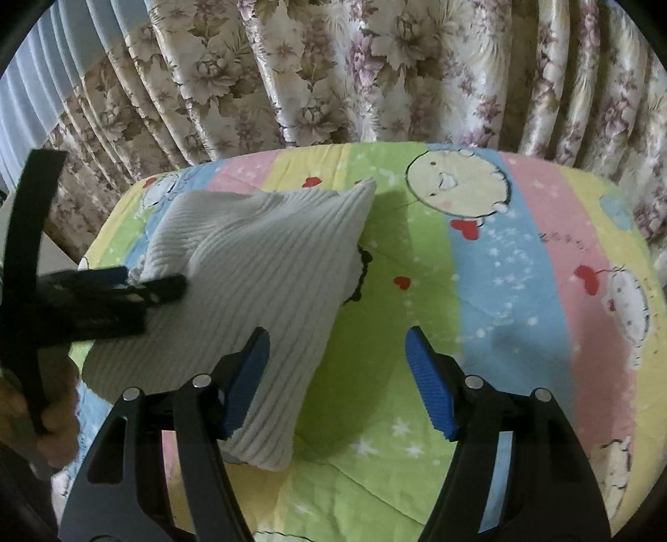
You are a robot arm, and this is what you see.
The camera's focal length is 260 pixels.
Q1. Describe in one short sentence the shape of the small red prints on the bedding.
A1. The small red prints are heart-shaped.

Q2. What depth does the camera see the pastel striped cartoon-print cover at (520, 292) at in inches? Say it as you would aloud.
A2. Seven inches

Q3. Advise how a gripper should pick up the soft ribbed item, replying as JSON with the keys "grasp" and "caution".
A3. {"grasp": "pinch a raised fold or a loose edge of the fabric", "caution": "lift slowly so the knit does not snag or stretch"}

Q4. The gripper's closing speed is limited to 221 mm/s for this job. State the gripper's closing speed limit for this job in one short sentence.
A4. The closing speed limit is 221 mm/s.

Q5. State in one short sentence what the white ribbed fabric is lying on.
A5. It is lying on the pastel striped cover with cartoon prints.

